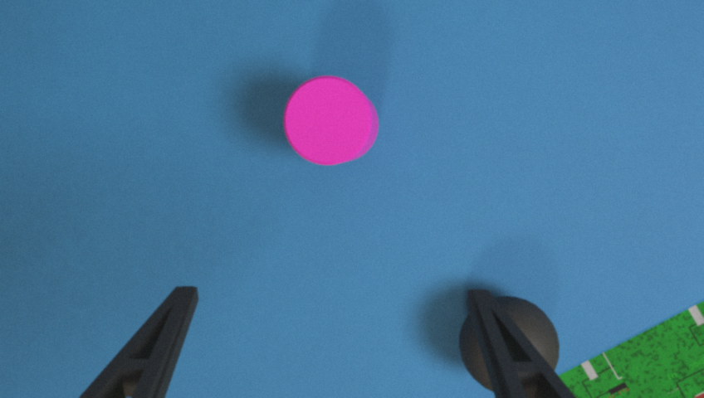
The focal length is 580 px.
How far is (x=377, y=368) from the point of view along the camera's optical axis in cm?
28.5

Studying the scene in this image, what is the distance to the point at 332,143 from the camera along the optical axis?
229 mm

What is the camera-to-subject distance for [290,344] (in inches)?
11.36

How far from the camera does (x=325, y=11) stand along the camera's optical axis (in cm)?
27.2

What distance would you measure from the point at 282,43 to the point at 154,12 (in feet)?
0.215

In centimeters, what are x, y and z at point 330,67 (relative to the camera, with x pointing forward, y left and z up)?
(27.4, 1.0, 6.2)

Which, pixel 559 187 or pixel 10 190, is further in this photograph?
pixel 10 190

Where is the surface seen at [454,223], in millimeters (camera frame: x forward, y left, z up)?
(274, -49, -12)

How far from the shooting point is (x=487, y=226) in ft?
0.895

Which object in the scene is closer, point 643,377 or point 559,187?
point 559,187

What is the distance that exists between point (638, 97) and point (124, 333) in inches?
10.82

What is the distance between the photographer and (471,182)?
0.891ft

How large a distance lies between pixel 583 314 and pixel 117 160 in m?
0.239

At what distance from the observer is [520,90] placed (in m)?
0.265

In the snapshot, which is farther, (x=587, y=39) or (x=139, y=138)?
(x=139, y=138)

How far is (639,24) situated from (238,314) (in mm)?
232

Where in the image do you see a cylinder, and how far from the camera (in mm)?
[330, 121], 228 mm

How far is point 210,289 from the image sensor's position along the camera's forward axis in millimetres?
290
